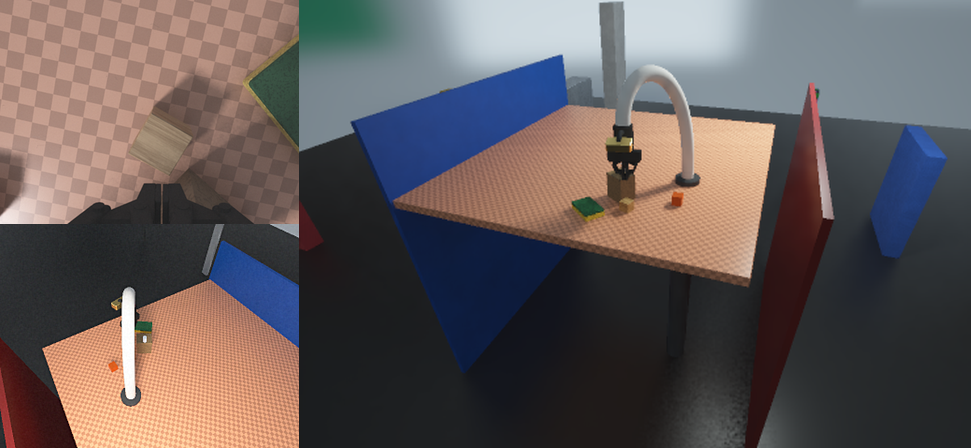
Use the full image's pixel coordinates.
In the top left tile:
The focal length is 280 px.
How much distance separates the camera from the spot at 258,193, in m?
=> About 0.235 m.
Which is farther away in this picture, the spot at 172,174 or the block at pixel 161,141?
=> The spot at 172,174.
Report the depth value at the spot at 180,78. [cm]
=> About 22.3 cm from the camera.
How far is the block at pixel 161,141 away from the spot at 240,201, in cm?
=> Close to 9.7 cm.
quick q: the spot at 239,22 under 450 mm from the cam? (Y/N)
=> Y
